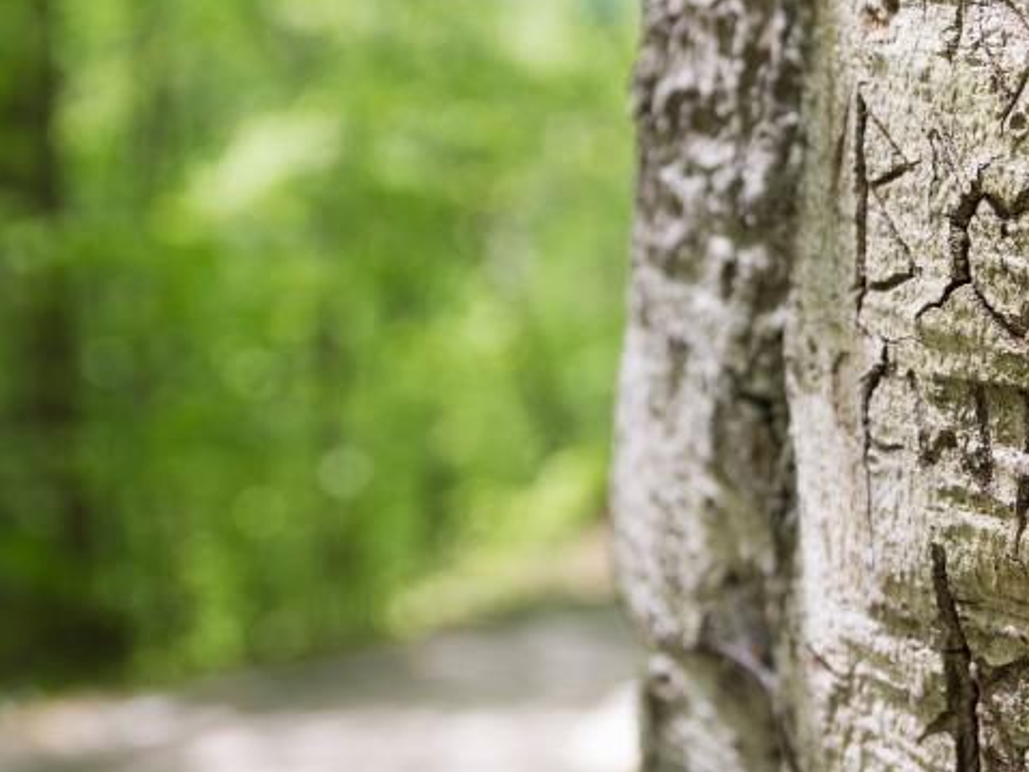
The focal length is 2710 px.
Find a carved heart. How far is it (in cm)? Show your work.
Position in the image: (1012, 256)
Edges: (1002, 198), (1025, 332)
Apparent span = √((1025 - 1002)² + (332 - 198)²) = 136 px
Physical span ≈ 4.2 cm
Depth = focal length · physical span / apparent span = 2710 · 4.2 / 136 = 83.7 cm
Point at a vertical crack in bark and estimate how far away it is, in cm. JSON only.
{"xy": [957, 693], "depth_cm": 89.3}
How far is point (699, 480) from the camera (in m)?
1.075
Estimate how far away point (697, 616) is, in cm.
109.0
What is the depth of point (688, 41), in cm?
106.8
